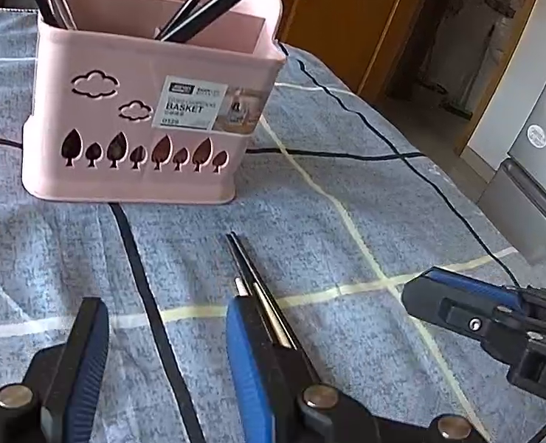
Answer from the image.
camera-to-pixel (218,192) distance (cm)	31
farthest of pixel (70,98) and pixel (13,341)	pixel (70,98)
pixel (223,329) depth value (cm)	23
